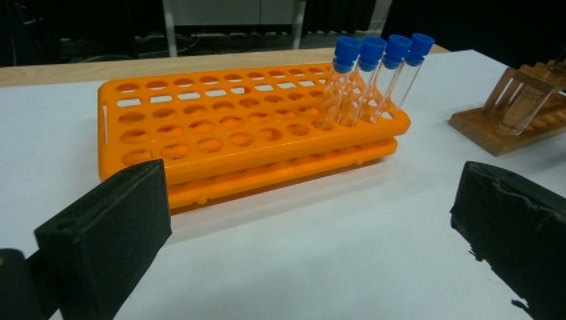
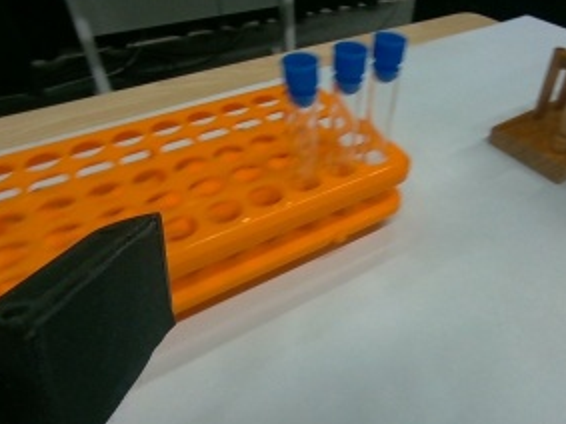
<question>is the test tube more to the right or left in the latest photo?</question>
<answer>Right.</answer>
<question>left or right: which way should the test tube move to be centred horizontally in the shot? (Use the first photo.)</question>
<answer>Left.</answer>
